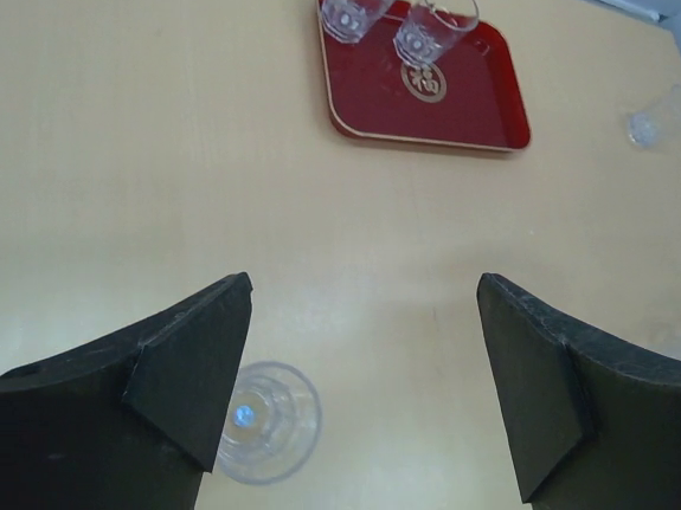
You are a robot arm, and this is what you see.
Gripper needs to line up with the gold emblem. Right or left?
Right
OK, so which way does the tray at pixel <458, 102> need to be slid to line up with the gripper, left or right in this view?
Left
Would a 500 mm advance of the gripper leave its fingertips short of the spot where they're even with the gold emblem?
No
